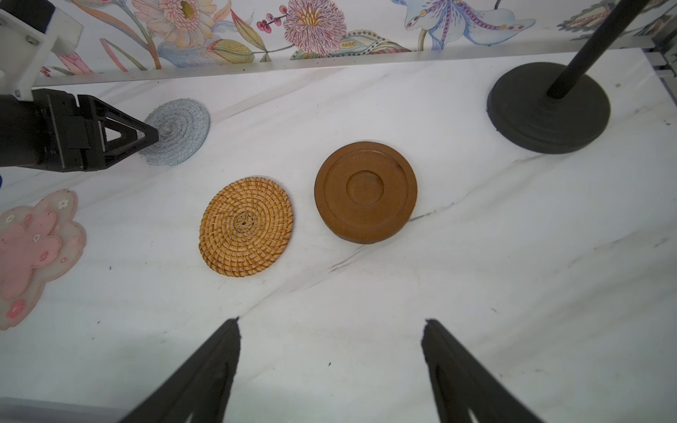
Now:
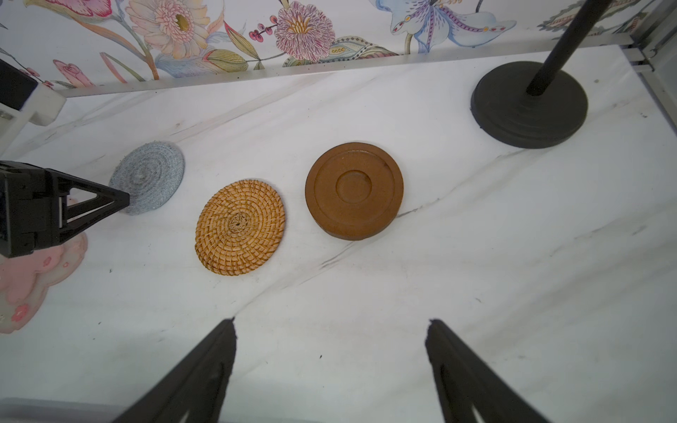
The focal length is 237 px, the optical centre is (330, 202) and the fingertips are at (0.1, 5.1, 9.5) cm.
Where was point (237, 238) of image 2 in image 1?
[242, 238]
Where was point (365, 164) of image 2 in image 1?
[377, 164]
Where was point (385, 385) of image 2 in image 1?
[395, 395]
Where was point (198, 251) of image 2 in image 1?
[202, 250]
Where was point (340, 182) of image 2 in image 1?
[351, 182]
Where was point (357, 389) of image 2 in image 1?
[365, 399]
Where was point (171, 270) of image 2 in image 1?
[174, 269]
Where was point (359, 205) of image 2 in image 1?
[370, 207]
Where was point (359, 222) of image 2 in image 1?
[370, 225]
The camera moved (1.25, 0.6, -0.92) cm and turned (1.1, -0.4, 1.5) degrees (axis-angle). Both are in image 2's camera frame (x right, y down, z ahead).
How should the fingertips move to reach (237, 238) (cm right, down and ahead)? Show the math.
Same point in image 1: (242, 238)
Lens distortion: small
With the camera's turn undone = (242, 238) rotated by (-1.1, 0.4, -1.5) degrees = (245, 245)
Parallax in x = 245 − 237 = 8 px, too small to triangulate
Depth by eye ≈ 26.2 cm
Right of the camera ≈ -10.4 cm
Down from the camera ≈ 3.7 cm
From the fingertips = (right, down, depth) − fingertips = (-10.4, 3.7, 26.2) − (0.1, 5.1, 9.5) = (-10.5, -1.4, 16.7) cm
Is that point where the fingertips would close? no
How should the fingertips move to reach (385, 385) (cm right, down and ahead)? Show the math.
Same point in image 1: (395, 395)
Lens distortion: small
With the camera's turn undone = (395, 395) rotated by (-1.1, 0.4, -1.5) degrees = (403, 401)
Parallax in x = 403 − 385 = 18 px
Pixels from centre = 403 − 330 = 73 px
Depth = (focal length × move right − pixels from centre × move ahead) ÷ parallax = (237 × 1.25 − 73 × (-0.92)) ÷ 18 = (296.25 − (-67.16)) ÷ 18 = 363.41 ÷ 18 = 20.2 cm
Right of the camera ≈ 4.7 cm
Down from the camera ≈ 14.6 cm
From the fingertips = (right, down, depth) − fingertips = (4.7, 14.6, 20.2) − (0.1, 5.1, 9.5) = (4.6, 9.5, 10.7) cm
Is that point where the fingertips would close? no
